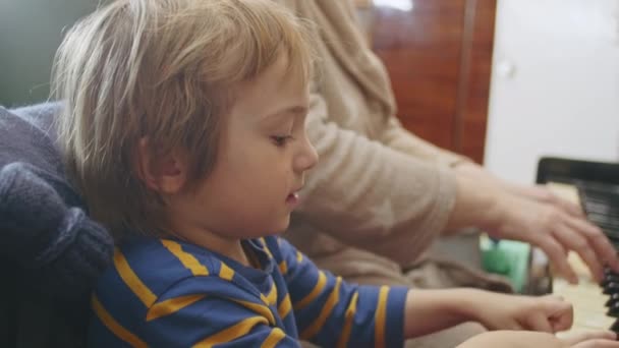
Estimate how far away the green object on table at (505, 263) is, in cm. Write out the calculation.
Edges: (515, 240), (515, 293)
Physical size ≈ 10.9 cm
Size in the image = 293 - 240 = 53 px
Focal length ≈ 620 px
Depth = focal length · physical size / size in the image = 620 · 10.9 / 53 = 127.5 cm
